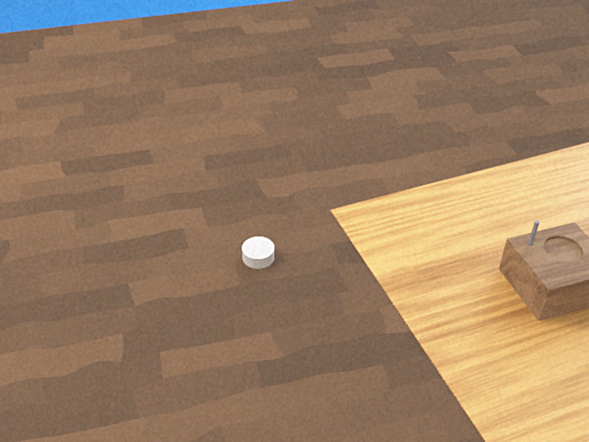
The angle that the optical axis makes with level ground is 42°.
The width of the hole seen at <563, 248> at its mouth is 32mm.
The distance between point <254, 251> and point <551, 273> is 247mm.
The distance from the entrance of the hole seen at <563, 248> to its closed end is 3mm.
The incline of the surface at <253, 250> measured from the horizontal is 0°.
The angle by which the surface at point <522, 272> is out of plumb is 0°.
